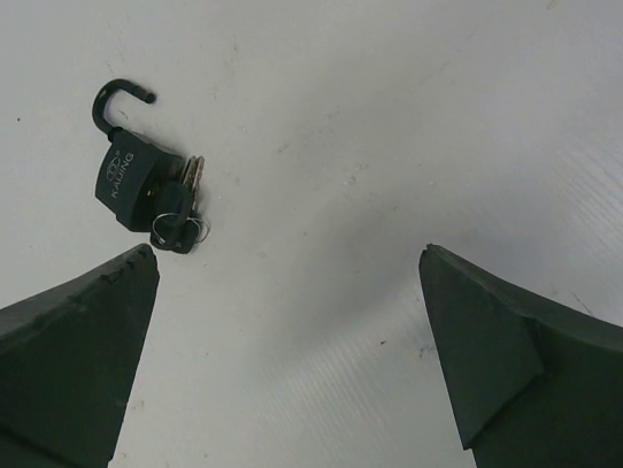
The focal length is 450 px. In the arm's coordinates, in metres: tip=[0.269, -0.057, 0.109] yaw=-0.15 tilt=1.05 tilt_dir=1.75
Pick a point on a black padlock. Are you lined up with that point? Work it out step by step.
Black padlock: at (143, 188)
Where the gripper would land if it went straight down: (379, 251)
Gap right in the picture ≈ -0.141 m
Gap up in the picture ≈ 0.037 m
Picture right, in the arm's axes = (cos(yaw), sin(yaw)) = (cos(-0.15), sin(-0.15)) = (0.989, -0.149)
Picture up, in the arm's axes = (-sin(yaw), cos(yaw)) = (0.149, 0.989)
Move = gap right × picture right + gap up × picture up = -0.141 × (0.989, -0.149) + 0.037 × (0.149, 0.989) = (-0.134, 0.058) m
New position = tip + move = (0.269, -0.057) + (-0.134, 0.058) = (0.135, 0.001) m
Distance to move = √((-0.134)² + 0.058²) = 0.146 m
Lined up (within 0.02 m)? 0.146 ≥ 0.02, so no
